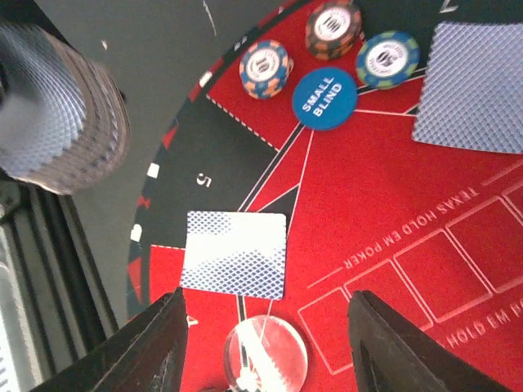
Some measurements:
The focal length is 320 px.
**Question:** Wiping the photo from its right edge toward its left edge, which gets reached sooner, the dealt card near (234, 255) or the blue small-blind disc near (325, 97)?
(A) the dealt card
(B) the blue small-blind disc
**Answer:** B

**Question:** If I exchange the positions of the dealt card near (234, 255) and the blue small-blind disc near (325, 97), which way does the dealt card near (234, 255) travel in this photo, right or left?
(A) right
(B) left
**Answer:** A

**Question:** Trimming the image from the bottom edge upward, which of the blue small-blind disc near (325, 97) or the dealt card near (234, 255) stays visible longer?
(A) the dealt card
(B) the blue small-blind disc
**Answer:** B

